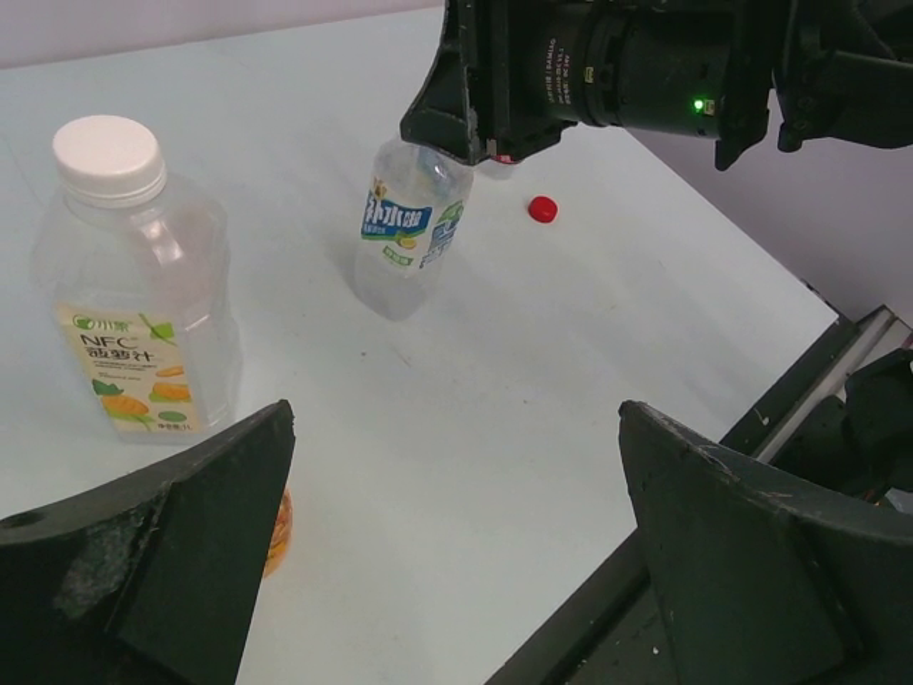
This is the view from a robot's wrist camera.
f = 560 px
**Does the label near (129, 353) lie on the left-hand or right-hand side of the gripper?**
left

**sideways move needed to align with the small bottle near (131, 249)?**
0.146 m to the left

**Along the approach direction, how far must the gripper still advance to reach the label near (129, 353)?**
around 0.104 m

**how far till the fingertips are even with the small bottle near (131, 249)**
around 0.112 m

